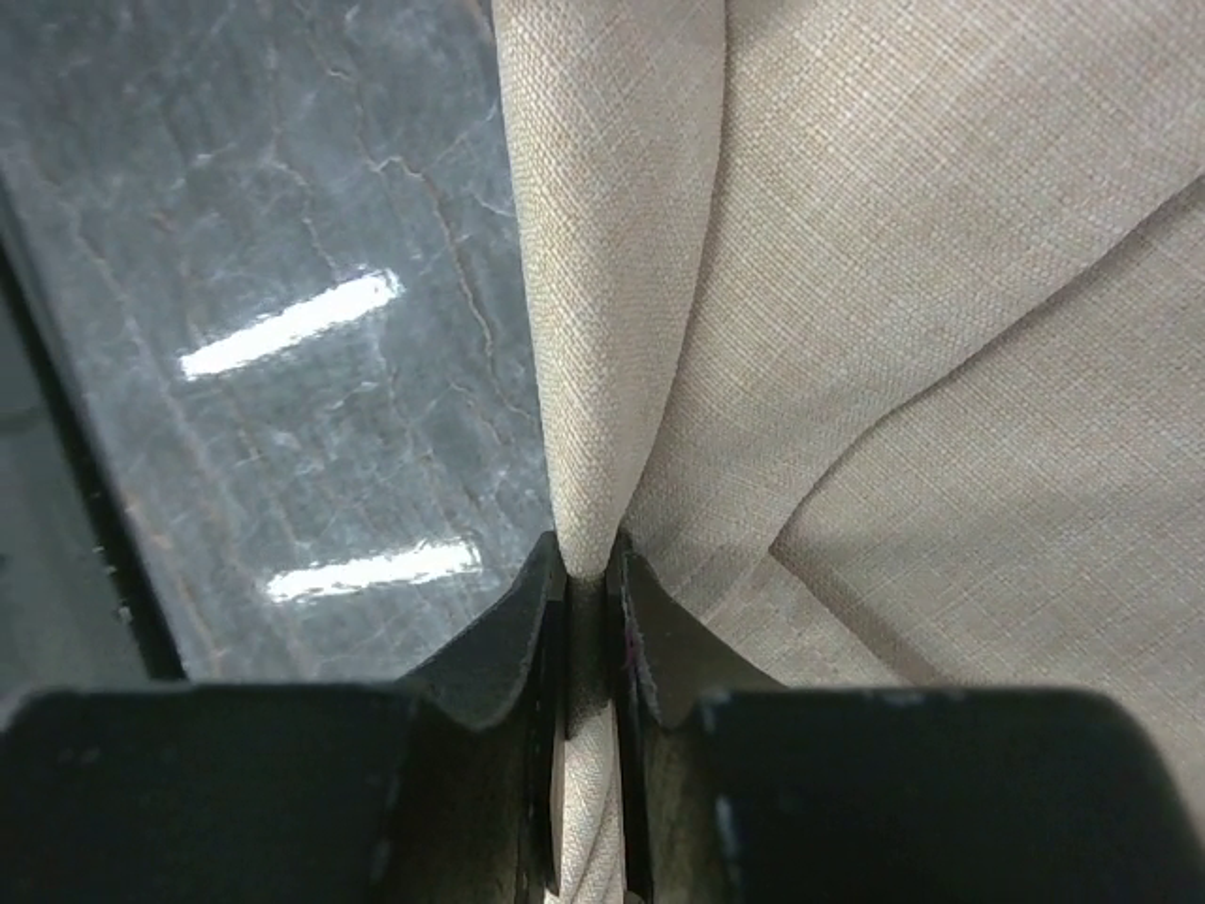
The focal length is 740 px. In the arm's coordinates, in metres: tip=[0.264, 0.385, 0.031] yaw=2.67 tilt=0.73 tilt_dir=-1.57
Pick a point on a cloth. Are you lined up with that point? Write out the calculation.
Cloth: pixel (863, 258)
Where the gripper would land if lowered straight down: (623, 527)
Gap right in the image ≈ 0.048 m
Gap up in the image ≈ 0.057 m
Image right, in the arm's axes = (cos(yaw), sin(yaw)) = (cos(2.67), sin(2.67)) = (-0.891, 0.454)
Image up, in the arm's axes = (-sin(yaw), cos(yaw)) = (-0.454, -0.891)
Move = gap right × image right + gap up × image up = 0.048 × (-0.891, 0.454) + 0.057 × (-0.454, -0.891) = (-0.069, -0.029) m
New position = tip + move = (0.264, 0.385) + (-0.069, -0.029) = (0.195, 0.356) m
Length of the move = √((-0.069)² + (-0.029)²) = 0.075 m
Lined up (within 0.02 m)? 0.075 ≥ 0.02, so no
